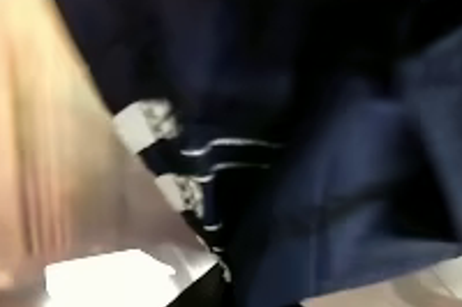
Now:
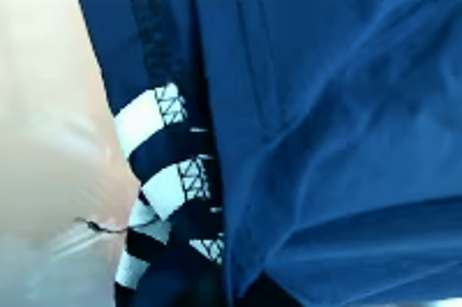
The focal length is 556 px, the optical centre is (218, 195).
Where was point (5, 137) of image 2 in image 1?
[13, 179]
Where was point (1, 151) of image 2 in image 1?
[8, 194]
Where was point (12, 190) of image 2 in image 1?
[24, 235]
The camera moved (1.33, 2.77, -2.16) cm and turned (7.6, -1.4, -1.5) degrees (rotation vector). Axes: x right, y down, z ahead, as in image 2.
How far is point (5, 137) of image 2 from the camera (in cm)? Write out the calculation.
In image 1: (13, 179)
Lens distortion: small
With the camera's turn undone = (13, 179) rotated by (-7.6, 1.4, 1.5) degrees = (27, 248)
Parallax in y = 248 - 137 = 111 px
Pixels from centre = 248 - 195 = 53 px
Depth = (focal length * move down - pixels from centre * move ahead) / parallax = (556 * 2.77 - 53 * (-2.16)) / 111 = (1540.12 - (-114.48)) / 111 = 1654.6 / 111 = 14.9 cm
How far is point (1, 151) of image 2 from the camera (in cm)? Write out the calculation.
In image 1: (8, 194)
Lens distortion: small
With the camera's turn undone = (8, 194) rotated by (-7.6, 1.4, 1.5) degrees = (21, 262)
Parallax in y = 262 - 151 = 111 px
Pixels from centre = 262 - 195 = 67 px
Depth = (focal length * move down - pixels from centre * move ahead) / parallax = (556 * 2.77 - 67 * (-2.16)) / 111 = (1540.12 - (-144.72)) / 111 = 1684.84 / 111 = 15.2 cm
